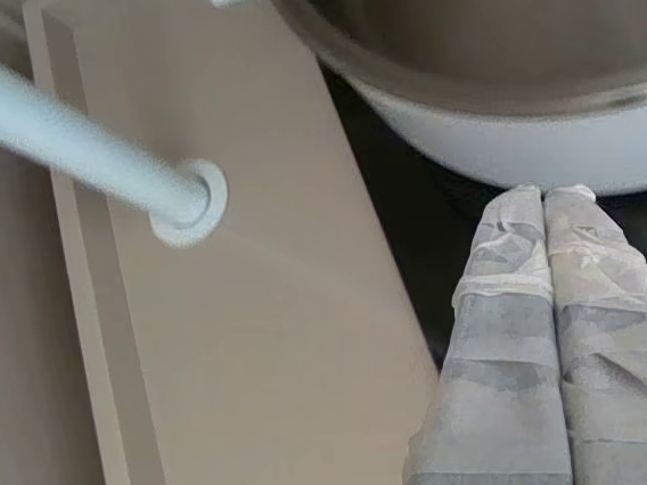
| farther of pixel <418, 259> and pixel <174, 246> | pixel <174, 246> |
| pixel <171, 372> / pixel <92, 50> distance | 10.5 inches |
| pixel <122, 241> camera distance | 20.0 inches |
